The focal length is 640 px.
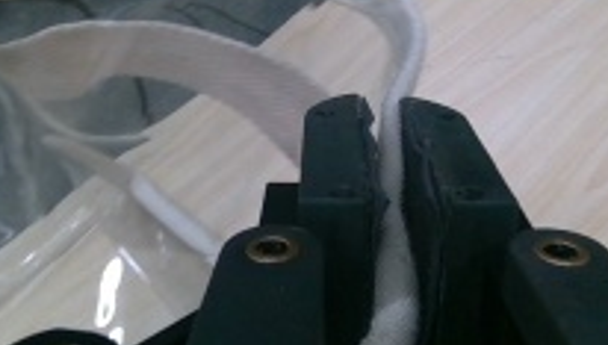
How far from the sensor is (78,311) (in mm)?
296

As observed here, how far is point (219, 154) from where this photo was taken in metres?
0.32

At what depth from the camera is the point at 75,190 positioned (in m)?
0.32

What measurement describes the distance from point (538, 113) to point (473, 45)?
0.05 metres

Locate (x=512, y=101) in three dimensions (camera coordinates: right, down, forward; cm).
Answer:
(10.0, -3.4, 30.3)

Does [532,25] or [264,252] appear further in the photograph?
[532,25]

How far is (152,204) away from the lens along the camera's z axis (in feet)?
1.02

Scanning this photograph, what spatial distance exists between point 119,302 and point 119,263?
0.70 inches

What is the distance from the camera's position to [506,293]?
0.07 meters

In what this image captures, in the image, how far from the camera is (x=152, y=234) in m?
0.31

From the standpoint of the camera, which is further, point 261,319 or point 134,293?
point 134,293

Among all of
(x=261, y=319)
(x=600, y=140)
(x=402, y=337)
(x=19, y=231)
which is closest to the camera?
(x=261, y=319)

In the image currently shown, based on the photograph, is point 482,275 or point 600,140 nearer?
point 482,275

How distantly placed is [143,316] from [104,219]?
0.05 m

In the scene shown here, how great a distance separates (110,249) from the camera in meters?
0.30

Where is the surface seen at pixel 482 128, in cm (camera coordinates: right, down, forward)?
(8.5, -2.1, 30.0)

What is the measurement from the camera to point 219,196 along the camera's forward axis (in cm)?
31.4

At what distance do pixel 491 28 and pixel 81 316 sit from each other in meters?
0.24

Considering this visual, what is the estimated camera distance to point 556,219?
0.28 metres

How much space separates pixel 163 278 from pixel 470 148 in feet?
0.75

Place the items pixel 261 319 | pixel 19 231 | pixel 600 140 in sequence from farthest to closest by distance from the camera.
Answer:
1. pixel 19 231
2. pixel 600 140
3. pixel 261 319

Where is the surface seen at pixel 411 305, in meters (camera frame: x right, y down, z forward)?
(0.015, 0.018, 0.088)

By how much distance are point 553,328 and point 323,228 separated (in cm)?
3.0
